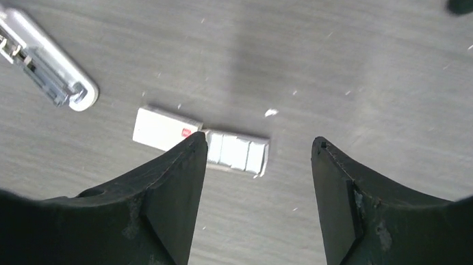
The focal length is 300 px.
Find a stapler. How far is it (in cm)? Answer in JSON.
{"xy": [3, 25], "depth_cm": 23.6}
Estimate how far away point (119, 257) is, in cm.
6.3
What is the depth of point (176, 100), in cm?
26.6
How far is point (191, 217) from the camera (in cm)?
12.0
